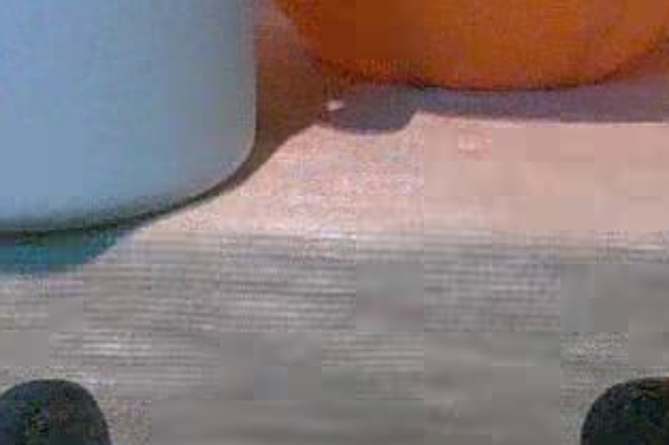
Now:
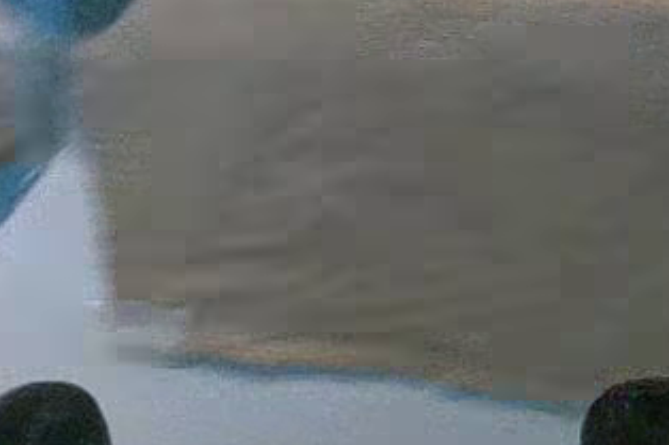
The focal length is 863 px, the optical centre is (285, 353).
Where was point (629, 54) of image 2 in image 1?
[437, 323]
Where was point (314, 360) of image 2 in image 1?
out of view
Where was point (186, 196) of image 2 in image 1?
out of view
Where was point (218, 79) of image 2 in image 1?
out of view
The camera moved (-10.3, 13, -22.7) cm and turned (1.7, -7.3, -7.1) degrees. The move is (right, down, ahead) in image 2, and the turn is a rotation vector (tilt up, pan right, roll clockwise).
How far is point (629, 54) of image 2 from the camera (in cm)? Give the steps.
Match in image 1: (437, 323)
Lens distortion: small
Corrected for the turn = (437, 323) rotated by (-1.7, 7.3, 7.1) degrees = (554, 375)
Disparity in y = 375 − 54 = 321 px
Pixels from centre = 375 − 353 = 22 px
Depth = (focal length × move down − pixels from centre × move ahead) / disparity = (863 × 13 − 22 × (-22.7)) / 321 = (11219 − (-499.4)) / 321 = 11718.4 / 321 = 36.5 cm
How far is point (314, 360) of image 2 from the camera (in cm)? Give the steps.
Match in image 1: out of view, so can't triangulate
Depth by eye ≈ 49.3 cm
